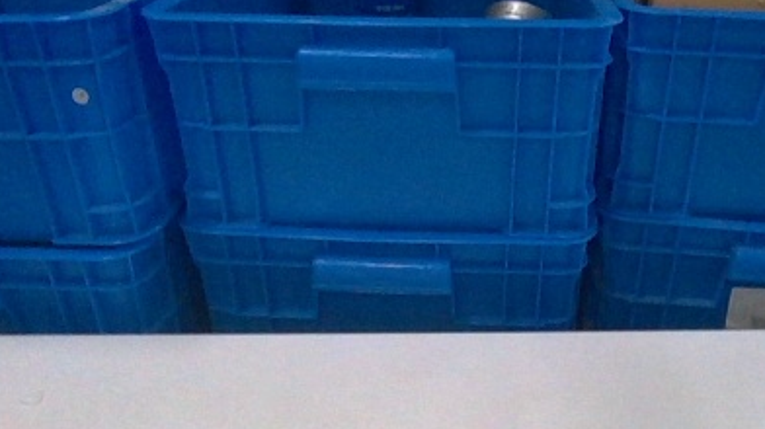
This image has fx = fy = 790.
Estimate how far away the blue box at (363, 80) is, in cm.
53.5
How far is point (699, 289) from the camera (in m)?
0.65
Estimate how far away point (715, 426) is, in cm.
49.0
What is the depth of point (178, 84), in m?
0.54
